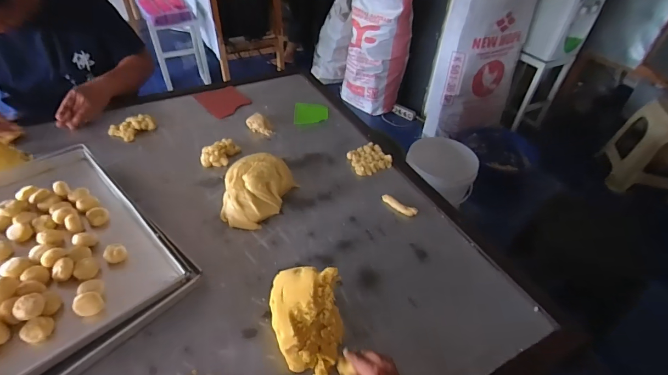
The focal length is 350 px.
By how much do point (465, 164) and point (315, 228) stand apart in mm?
995

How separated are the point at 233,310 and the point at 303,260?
0.166 meters

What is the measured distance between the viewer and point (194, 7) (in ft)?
8.092

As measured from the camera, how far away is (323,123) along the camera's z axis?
1124 millimetres

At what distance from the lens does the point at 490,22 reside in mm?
1793

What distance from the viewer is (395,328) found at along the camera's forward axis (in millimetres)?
650

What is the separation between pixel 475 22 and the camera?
5.732 ft

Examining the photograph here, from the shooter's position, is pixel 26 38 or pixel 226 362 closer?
pixel 226 362

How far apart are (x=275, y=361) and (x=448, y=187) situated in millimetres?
1218

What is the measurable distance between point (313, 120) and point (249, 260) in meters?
0.547

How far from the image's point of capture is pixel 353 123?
1.125 metres

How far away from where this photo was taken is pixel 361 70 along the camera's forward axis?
91.75 inches

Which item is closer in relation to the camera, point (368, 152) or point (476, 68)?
point (368, 152)

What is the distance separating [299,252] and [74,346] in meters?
0.399

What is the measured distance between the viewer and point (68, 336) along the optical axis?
573mm

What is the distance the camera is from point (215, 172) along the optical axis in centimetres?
92.4

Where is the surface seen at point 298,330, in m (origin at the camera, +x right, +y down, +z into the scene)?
(-0.056, 0.231, 0.569)

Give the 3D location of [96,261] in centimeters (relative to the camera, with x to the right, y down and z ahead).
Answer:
(-44.2, 13.9, 66.0)

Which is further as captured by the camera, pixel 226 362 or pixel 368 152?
pixel 368 152

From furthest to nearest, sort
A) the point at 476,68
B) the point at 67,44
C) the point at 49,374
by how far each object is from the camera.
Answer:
the point at 476,68, the point at 67,44, the point at 49,374

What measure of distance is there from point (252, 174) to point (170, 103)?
0.498 metres

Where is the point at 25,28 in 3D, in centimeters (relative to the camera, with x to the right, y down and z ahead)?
(-90.4, -46.6, 103.5)

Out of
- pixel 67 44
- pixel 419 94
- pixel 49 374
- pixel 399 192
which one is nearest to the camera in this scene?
pixel 49 374
